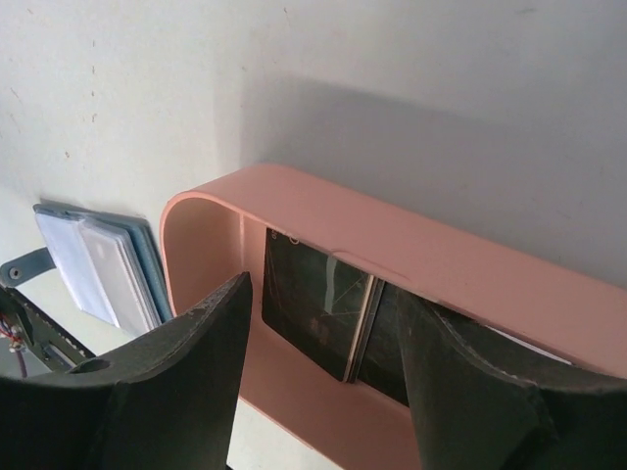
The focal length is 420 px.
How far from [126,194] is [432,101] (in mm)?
205

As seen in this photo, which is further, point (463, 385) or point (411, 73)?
point (411, 73)

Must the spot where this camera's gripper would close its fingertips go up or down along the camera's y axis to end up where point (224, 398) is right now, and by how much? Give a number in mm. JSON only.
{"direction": "down", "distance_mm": 25}

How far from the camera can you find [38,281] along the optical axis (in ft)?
1.51

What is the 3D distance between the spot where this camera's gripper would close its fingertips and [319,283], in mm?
25

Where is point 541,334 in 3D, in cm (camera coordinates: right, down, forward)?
(5.3, 2.3, 9.6)

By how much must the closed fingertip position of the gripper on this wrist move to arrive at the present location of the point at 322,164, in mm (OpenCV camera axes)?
(0, -44, 13)

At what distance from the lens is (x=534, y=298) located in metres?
0.11

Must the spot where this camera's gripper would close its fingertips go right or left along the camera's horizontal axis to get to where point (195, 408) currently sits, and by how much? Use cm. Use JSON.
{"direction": "left", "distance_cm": 2.7}

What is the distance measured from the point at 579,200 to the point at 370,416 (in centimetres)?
11.7

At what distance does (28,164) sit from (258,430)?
270 millimetres

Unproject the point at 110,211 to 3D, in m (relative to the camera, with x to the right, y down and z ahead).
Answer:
(-0.137, -0.015, 0.288)

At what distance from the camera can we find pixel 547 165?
0.12m

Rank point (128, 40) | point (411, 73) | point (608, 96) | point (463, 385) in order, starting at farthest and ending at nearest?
1. point (128, 40)
2. point (411, 73)
3. point (608, 96)
4. point (463, 385)

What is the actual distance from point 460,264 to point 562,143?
0.04 meters

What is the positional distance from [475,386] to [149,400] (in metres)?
0.05

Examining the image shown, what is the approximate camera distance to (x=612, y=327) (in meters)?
0.10

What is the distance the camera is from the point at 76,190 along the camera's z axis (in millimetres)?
304

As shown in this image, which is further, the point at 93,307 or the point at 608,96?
the point at 93,307

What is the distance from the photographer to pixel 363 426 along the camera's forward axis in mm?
173

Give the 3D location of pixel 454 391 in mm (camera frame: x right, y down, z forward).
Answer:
(28, 31, 82)

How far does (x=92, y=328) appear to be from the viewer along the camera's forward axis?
0.42 metres

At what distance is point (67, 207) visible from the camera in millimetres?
328

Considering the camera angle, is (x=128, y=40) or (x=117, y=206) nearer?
(x=128, y=40)

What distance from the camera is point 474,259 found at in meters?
0.12

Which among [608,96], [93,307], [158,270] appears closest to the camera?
[608,96]

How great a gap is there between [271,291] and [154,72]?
116 mm
